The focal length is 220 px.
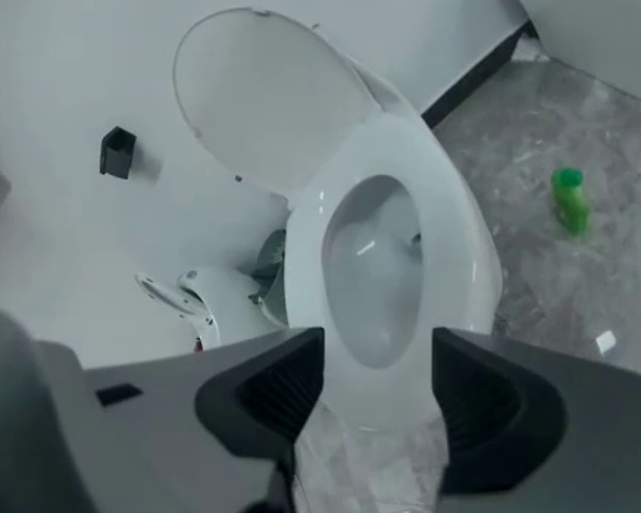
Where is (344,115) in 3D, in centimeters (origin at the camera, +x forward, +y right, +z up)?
(38.9, 3.9, 28.3)

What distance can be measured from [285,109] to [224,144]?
17.6 cm

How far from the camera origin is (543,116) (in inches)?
14.42

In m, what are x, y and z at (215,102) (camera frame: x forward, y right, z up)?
(0.407, -0.247, 0.321)

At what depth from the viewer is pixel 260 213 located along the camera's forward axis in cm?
112.8

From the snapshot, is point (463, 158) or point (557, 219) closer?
point (557, 219)

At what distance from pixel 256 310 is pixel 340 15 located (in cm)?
120.2

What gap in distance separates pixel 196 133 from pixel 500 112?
939 millimetres

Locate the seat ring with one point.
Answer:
(466, 232)

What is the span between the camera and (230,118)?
16.92 inches

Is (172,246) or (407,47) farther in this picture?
(172,246)

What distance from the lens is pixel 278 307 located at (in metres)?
0.670

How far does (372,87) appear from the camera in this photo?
1.134 ft

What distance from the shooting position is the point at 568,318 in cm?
29.5

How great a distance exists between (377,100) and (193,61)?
404 millimetres

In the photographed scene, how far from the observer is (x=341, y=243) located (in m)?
0.460

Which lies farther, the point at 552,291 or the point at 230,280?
the point at 230,280

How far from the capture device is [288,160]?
1.588 ft
